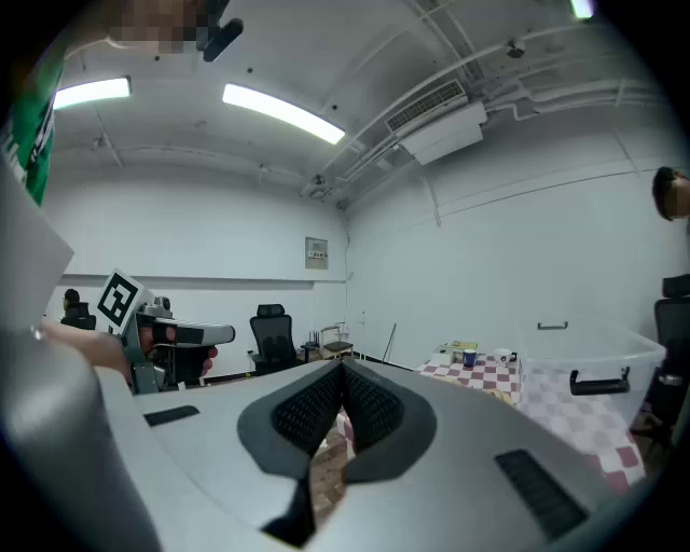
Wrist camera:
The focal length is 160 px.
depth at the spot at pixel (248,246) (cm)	207
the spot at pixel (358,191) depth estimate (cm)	279
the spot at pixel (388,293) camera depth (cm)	240
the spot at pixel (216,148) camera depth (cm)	145
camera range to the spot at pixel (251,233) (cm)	210
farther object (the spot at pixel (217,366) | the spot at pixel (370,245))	spot at pixel (370,245)
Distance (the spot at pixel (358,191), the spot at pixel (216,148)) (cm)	236
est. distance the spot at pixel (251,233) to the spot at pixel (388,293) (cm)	220
